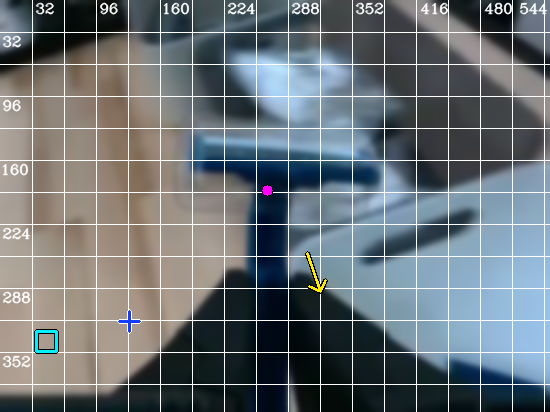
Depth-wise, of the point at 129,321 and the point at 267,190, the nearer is the point at 267,190.
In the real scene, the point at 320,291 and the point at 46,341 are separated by 243 mm, point to point.
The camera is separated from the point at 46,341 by 280 mm.
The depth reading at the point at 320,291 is 97 mm.
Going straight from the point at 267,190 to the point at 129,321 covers 213 mm.
